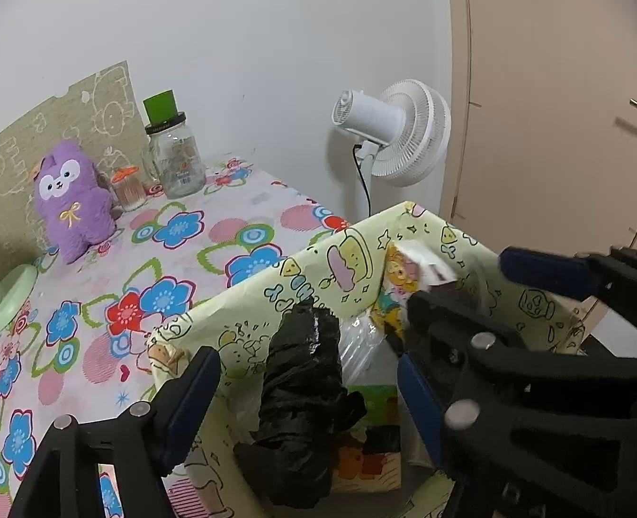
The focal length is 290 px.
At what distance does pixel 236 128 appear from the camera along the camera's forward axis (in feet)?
1.969

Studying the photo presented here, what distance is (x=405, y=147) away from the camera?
2.032 feet

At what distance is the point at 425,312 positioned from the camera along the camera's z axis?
0.103m

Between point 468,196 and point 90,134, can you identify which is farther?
point 468,196

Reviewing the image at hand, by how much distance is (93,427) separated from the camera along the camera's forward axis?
0.058 metres

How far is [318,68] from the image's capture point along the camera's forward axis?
2.075 ft

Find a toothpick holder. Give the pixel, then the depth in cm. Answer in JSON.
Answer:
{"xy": [129, 187], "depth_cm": 44.0}

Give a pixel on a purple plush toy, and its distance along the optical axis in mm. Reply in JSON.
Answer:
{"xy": [69, 199], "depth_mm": 344}

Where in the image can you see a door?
[555, 86]

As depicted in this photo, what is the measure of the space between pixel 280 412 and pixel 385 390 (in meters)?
0.075

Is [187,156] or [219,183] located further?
[219,183]

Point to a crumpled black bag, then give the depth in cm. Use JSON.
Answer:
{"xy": [301, 398], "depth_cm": 13.0}

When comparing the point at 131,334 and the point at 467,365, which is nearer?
the point at 467,365

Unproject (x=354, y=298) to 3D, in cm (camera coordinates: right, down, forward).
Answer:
(2.6, 2.8, 20.9)

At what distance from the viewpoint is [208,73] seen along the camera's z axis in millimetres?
491

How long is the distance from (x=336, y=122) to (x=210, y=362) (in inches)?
25.54

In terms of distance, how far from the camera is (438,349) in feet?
0.278

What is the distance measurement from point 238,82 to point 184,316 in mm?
593

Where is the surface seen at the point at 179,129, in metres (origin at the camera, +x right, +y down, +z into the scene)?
(-0.223, -0.215, 0.404)

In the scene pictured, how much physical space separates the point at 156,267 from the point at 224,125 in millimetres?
396

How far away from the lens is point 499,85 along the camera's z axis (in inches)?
28.99

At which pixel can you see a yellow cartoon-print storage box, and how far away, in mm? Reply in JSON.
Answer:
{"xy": [332, 270], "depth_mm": 183}
